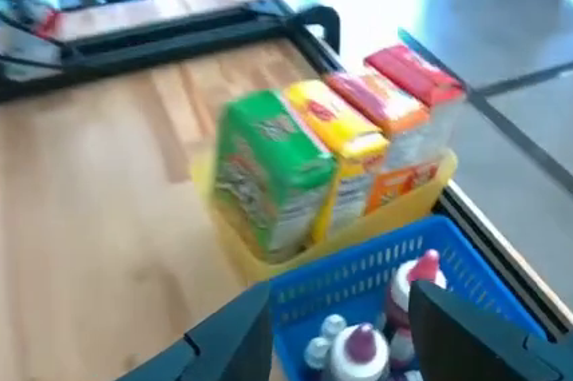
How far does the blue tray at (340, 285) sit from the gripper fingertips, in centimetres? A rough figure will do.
21 cm

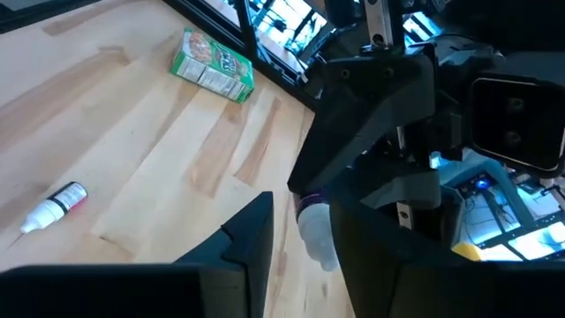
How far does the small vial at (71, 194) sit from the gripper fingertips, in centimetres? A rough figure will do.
22 cm

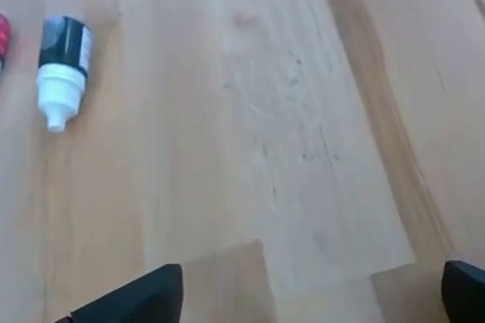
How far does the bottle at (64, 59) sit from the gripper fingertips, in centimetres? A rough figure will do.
14 cm

